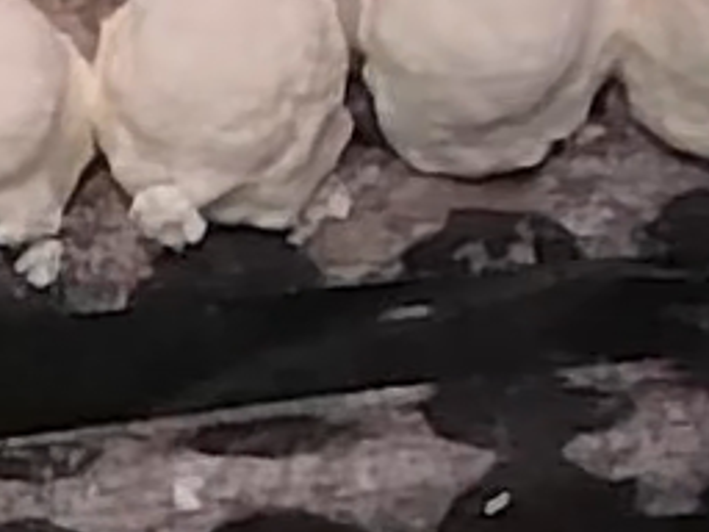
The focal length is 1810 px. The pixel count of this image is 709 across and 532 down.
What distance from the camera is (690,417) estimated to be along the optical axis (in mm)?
502

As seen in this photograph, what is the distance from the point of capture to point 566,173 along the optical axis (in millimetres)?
509

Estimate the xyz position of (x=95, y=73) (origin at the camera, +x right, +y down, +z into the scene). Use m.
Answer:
(-0.072, -0.054, 0.498)

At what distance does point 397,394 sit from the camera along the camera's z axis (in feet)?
1.66

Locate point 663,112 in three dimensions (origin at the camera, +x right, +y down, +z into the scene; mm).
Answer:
(83, -42, 495)

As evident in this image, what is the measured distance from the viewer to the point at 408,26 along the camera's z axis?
1.539 feet

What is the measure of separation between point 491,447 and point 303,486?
0.05 metres

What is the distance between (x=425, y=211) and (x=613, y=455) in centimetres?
8.3

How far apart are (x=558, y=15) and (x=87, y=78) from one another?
13.3 centimetres

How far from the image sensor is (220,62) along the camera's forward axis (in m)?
0.46

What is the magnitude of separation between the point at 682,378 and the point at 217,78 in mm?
154

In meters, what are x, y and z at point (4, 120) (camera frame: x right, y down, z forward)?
(-0.090, -0.037, 0.459)

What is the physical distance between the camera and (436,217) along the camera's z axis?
1.661 feet

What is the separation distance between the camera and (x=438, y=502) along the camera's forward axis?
0.49 m

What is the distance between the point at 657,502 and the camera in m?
0.50

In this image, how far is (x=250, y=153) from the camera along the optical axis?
1.537ft
